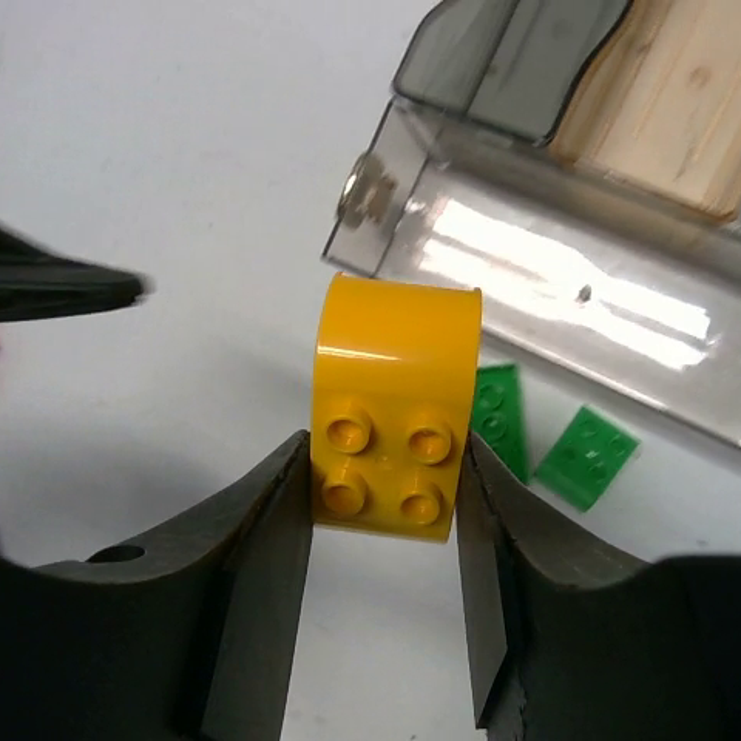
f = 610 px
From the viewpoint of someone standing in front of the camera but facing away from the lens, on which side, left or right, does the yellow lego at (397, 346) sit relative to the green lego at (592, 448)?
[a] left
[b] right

a

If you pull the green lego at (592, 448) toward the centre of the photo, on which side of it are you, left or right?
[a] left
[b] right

a

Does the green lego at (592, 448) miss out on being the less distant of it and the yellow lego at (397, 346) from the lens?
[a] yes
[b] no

a

